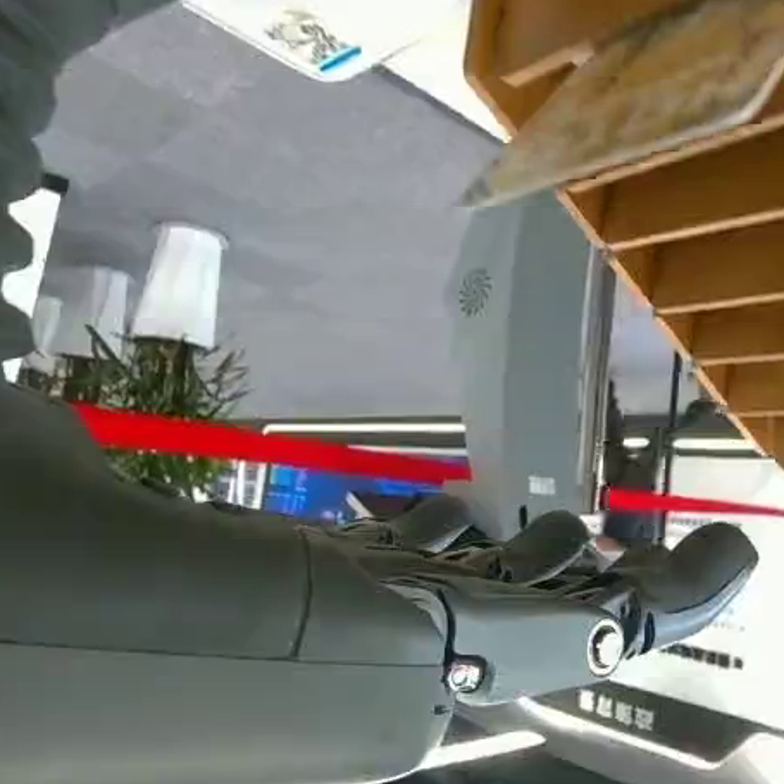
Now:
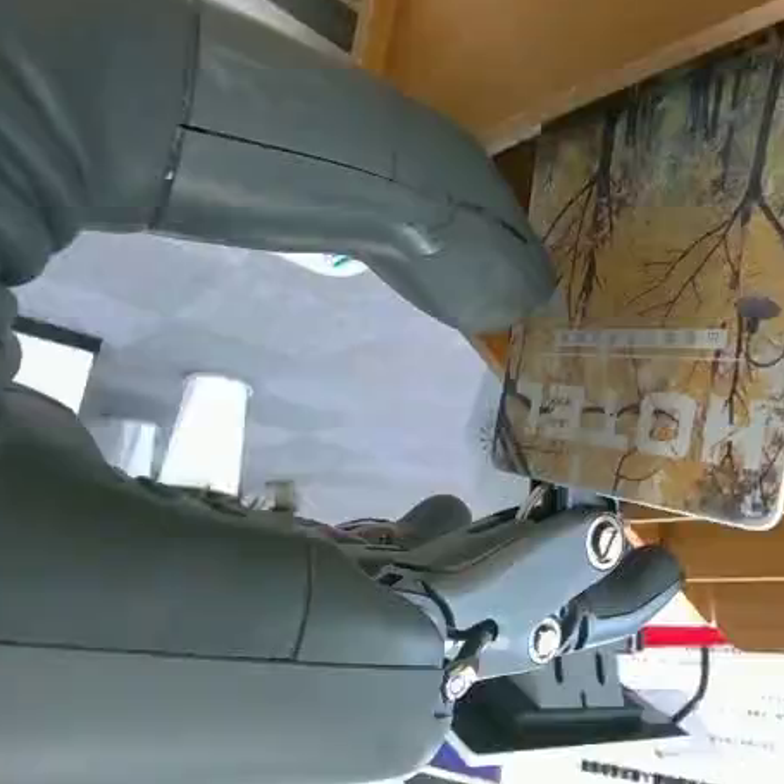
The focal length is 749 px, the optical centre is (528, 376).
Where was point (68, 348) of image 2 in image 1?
[37, 193]
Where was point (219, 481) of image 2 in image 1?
[194, 335]
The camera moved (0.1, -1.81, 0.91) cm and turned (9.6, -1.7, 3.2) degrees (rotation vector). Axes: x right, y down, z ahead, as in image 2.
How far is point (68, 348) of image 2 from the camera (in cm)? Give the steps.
In image 1: (37, 193)
Lens distortion: small
Corrected for the turn = (37, 193) rotated by (-9.6, 1.7, -3.2) degrees = (73, 350)
Shift in x = 73 − 68 = 5 px, too small to triangulate
Depth by eye ≈ 248.3 cm
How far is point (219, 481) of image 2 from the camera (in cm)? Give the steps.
In image 1: (194, 335)
Lens distortion: small
Corrected for the turn = (194, 335) rotated by (-9.6, 1.7, -3.2) degrees = (220, 479)
Shift in y = 479 − 481 = -2 px, too small to triangulate
Depth by eye ≈ 269.0 cm
